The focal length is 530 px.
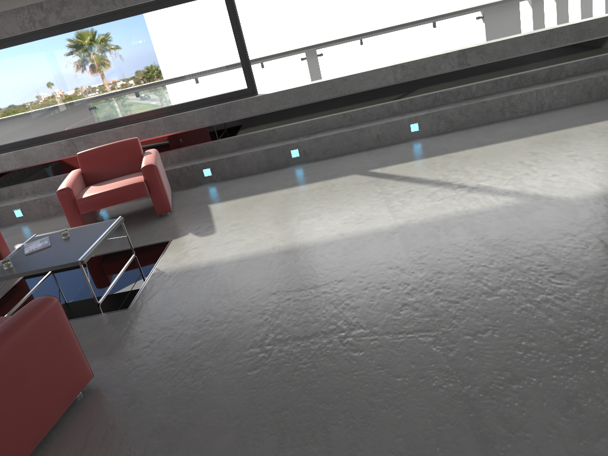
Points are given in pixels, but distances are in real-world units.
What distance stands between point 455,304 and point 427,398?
86 centimetres

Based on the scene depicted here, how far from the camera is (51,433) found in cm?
304

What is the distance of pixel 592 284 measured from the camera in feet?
10.5

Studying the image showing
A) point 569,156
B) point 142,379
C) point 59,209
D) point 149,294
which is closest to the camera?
point 142,379

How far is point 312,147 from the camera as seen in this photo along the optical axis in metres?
7.22

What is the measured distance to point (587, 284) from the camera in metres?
3.20

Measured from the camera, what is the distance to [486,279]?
3513 mm

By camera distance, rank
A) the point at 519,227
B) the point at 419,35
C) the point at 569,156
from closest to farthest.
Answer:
the point at 519,227
the point at 569,156
the point at 419,35

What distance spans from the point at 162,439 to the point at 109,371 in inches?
36.0

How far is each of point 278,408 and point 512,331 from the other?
4.49 feet

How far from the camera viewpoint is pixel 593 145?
539 centimetres

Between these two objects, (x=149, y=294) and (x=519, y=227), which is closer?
(x=519, y=227)

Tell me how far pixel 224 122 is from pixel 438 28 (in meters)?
4.40

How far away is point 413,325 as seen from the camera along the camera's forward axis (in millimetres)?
3217

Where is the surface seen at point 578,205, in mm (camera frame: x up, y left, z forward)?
(183, -2199, 4216)

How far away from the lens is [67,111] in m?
7.67

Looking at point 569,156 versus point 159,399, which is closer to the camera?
point 159,399

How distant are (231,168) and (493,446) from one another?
18.6 ft

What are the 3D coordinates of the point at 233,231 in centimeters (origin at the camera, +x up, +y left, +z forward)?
(-3, 73, 543)

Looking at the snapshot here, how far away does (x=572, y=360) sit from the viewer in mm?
2643

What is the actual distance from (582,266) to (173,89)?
595cm

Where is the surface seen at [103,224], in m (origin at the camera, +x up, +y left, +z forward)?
(0.04, 1.99, 5.21)

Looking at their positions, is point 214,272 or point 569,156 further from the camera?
point 569,156
